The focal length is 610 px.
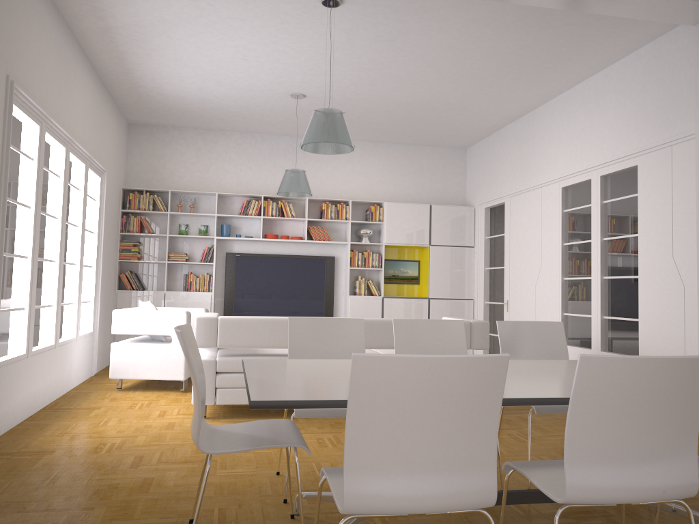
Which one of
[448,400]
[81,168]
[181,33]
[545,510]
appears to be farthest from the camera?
[81,168]

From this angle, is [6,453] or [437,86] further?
[437,86]

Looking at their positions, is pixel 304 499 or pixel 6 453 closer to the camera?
pixel 304 499

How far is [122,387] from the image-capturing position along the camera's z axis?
6.45 m

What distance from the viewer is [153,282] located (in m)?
8.91

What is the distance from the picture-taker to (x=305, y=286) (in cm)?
926

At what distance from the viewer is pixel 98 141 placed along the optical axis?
7.09 m

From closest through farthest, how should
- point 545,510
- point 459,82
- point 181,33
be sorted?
point 545,510
point 181,33
point 459,82

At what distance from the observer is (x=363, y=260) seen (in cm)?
928

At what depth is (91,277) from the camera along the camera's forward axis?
7.21 m

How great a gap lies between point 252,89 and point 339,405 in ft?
19.4

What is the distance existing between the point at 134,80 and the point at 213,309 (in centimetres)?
336

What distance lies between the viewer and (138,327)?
20.5 feet

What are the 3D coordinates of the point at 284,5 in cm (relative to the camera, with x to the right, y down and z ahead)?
(-55, -207, 515)

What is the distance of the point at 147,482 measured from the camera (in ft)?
11.1

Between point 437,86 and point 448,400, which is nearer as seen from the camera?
point 448,400

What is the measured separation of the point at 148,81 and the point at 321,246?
3569 millimetres

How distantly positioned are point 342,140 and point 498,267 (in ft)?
15.5

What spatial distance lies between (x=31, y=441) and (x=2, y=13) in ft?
9.58

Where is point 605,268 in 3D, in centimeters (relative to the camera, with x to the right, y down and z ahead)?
(267, 20, 633)

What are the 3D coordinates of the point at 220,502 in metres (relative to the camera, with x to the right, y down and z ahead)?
(-0.66, 1.30, 3.10)

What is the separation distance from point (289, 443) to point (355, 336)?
52.7 inches

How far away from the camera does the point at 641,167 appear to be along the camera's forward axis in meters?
5.76
